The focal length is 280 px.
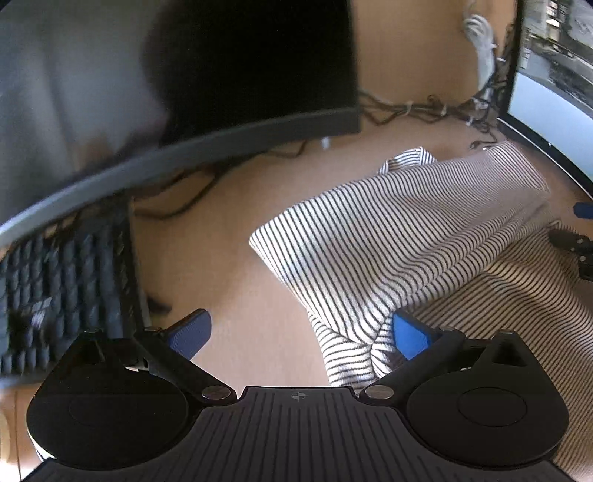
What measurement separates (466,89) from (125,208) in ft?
1.890

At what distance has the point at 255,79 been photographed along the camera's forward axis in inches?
5.64

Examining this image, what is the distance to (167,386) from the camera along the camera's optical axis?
0.061 m

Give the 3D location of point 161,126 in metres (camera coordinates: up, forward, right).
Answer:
(0.075, 0.145, -0.081)

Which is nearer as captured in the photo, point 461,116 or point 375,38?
point 375,38

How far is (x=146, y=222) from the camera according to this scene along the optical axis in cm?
27.9

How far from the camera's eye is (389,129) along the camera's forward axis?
36.9 centimetres

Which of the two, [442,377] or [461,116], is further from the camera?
[461,116]

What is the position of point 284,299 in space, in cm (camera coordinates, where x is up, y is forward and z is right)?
(-3.7, 21.0, -0.7)

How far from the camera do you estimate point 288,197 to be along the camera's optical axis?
28.5 centimetres

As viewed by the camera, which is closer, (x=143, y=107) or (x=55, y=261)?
(x=143, y=107)

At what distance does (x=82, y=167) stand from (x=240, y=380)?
0.178 metres

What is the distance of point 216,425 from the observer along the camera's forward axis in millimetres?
51

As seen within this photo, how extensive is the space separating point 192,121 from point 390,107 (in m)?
0.340

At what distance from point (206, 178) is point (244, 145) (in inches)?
6.48

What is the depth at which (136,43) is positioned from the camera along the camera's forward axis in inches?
4.22

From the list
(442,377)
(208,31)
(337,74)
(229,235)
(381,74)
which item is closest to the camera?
(442,377)

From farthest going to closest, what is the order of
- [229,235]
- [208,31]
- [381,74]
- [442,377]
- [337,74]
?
[381,74]
[229,235]
[337,74]
[208,31]
[442,377]

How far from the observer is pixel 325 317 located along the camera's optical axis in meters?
0.156

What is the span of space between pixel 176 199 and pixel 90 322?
0.577ft

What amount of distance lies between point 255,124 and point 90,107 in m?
0.108

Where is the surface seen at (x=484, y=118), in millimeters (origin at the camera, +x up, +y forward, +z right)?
(241, 386, 349)

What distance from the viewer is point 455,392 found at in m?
0.057
